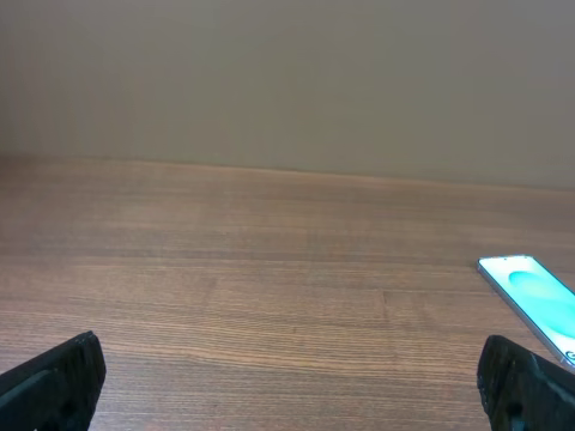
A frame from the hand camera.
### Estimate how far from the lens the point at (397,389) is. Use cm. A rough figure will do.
approximately 28 cm

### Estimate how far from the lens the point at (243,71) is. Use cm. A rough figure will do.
approximately 55 cm

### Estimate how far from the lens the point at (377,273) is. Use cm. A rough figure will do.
approximately 40 cm

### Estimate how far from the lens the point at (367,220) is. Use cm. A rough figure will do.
approximately 49 cm

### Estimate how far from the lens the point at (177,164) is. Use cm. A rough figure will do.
approximately 62 cm

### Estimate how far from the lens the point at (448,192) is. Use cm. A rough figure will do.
approximately 58 cm

